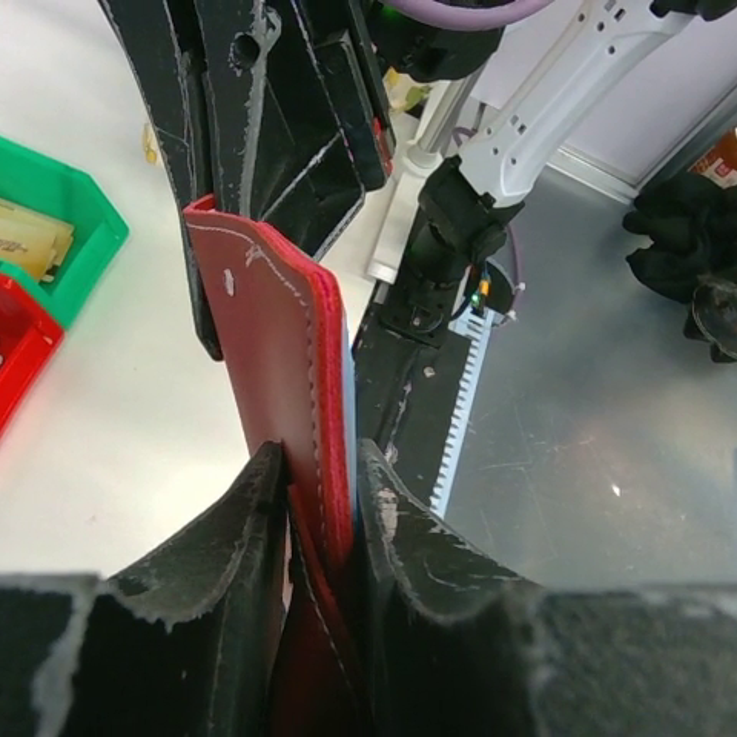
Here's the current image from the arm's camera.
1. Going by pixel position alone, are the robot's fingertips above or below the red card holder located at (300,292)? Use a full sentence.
In the shot, the robot's fingertips are below the red card holder located at (300,292).
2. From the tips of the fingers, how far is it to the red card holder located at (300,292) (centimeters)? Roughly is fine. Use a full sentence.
The red card holder located at (300,292) is located 5 centimeters from the end effector's fingertips.
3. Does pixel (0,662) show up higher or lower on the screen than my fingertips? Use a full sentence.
Pixel (0,662) is lower in the photo.
